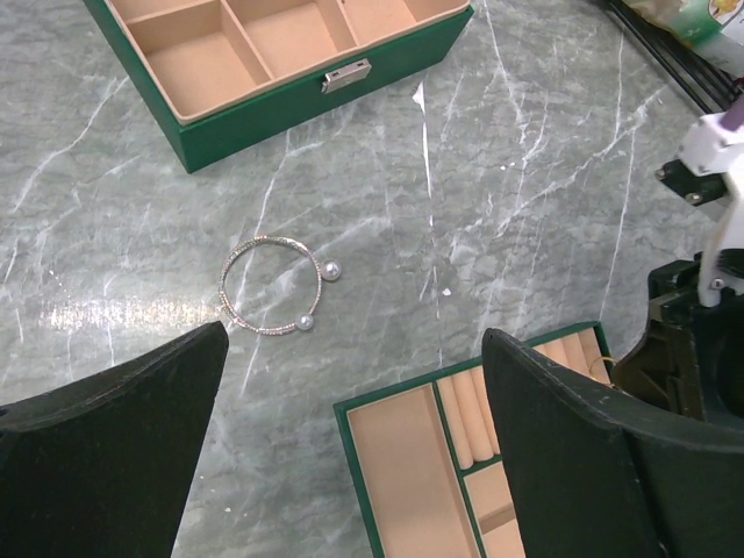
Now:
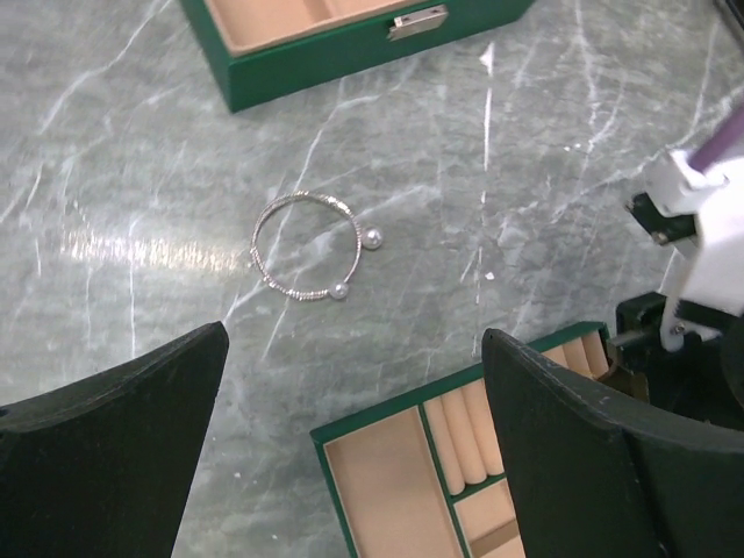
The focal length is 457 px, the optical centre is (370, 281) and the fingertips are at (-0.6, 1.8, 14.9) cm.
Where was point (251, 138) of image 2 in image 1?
[210, 194]
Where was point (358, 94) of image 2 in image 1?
[304, 143]
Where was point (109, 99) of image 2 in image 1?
[76, 173]
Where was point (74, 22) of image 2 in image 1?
[38, 110]
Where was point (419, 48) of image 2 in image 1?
[354, 95]
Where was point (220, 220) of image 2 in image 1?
[188, 271]
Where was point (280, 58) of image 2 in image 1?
[229, 120]
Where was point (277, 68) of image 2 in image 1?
[224, 129]
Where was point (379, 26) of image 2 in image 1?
[314, 81]
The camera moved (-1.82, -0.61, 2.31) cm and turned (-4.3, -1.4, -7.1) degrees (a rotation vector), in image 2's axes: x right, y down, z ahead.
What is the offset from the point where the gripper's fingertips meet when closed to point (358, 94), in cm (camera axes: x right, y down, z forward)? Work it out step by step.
Match in image 1: (304, 143)
Lens distortion: small
Corrected for the turn = (304, 143) rotated by (4.3, 1.4, 7.1) degrees = (334, 98)
Shift in x = 334 - 358 = -24 px
Pixels from centre = 334 - 370 = -36 px
Depth = (focal length × move right - pixels from centre × move ahead) / shift = (457 × (-1.82) - (-36) × 2.31) / (-24) = (-831.74 - (-83.16)) / (-24) = -748.58 / (-24) = 31.2 cm
Right of the camera = (x - centre x) × depth / focal length = (358 - 370) × 31.2 / 457 = -0.8 cm
Down from the camera = (y - centre y) × depth / focal length = (94 - 281) × 31.2 / 457 = -12.8 cm
From the fingertips = (right, down, depth) - fingertips = (-0.8, -12.8, 31.2) - (-0.6, 1.8, 14.9) = (-0.2, -14.6, 16.3) cm
Would the fingertips close on that exact spot? no
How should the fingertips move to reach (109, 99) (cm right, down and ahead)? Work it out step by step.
Match in image 1: (76, 173)
Lens distortion: small
Corrected for the turn = (76, 173) rotated by (4.3, 1.4, 7.1) degrees = (103, 103)
Shift in x = 103 - 109 = -6 px, too small to triangulate
Estimated depth ≈ 26.5 cm
Right of the camera ≈ -15.3 cm
Down from the camera ≈ -10.7 cm
From the fingertips = (right, down, depth) - fingertips = (-15.3, -10.7, 26.5) - (-0.6, 1.8, 14.9) = (-14.7, -12.5, 11.6) cm
Would the fingertips close on that exact spot? no
